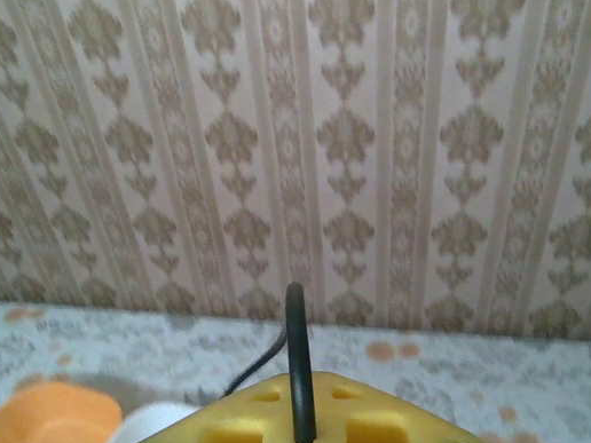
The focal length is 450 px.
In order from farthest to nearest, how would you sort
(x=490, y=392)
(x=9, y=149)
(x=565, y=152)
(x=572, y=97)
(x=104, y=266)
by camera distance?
(x=104, y=266) → (x=9, y=149) → (x=490, y=392) → (x=565, y=152) → (x=572, y=97)

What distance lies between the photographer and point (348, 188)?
0.56 metres

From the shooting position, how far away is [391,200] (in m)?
0.56

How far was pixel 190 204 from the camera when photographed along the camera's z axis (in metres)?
0.62

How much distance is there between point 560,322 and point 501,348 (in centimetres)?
9.4

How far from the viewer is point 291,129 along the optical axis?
0.54 metres

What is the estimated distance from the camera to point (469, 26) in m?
0.44

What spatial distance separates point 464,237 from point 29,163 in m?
0.61

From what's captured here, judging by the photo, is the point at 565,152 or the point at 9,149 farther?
the point at 9,149

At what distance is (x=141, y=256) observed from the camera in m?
0.69

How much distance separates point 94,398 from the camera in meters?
0.54

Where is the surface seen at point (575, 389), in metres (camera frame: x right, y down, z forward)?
(0.347, 0.209, 0.543)

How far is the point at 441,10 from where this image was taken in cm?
43.8

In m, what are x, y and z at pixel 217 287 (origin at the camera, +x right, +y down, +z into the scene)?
(-0.122, 0.104, 0.699)

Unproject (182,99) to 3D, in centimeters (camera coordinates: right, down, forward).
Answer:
(-13.6, -14.7, 54.0)

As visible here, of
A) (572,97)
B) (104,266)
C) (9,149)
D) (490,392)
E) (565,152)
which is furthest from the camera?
(104,266)

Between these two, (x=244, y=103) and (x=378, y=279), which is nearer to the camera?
(x=244, y=103)

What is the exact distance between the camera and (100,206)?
2.150 ft

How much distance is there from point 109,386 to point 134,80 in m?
0.41

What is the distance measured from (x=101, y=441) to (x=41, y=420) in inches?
3.38

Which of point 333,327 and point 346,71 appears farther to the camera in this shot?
point 333,327

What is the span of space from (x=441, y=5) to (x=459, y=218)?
248 mm

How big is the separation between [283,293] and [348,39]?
374 millimetres
